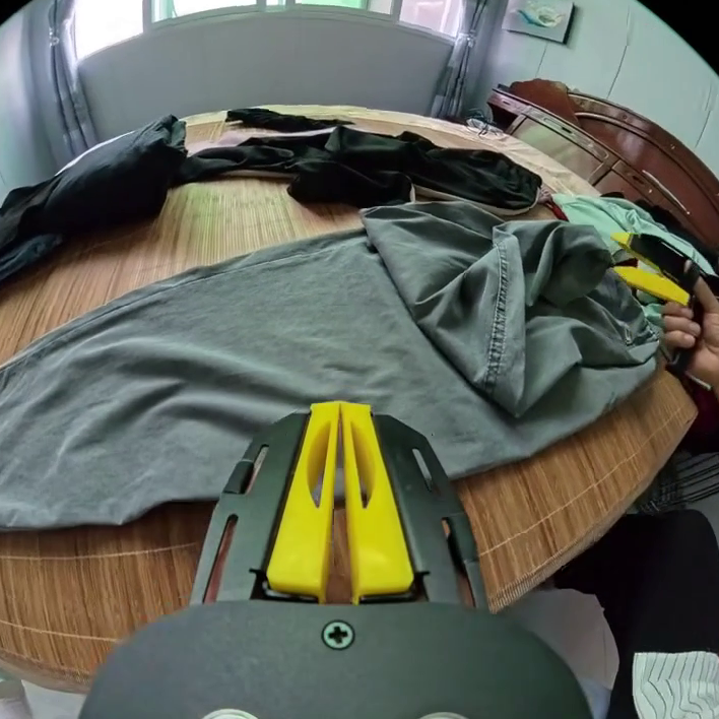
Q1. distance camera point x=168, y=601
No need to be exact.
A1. around 13 centimetres

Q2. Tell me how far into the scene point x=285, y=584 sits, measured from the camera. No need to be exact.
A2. around 5 centimetres

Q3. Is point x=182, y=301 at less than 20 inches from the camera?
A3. yes

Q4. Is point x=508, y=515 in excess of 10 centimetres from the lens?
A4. yes

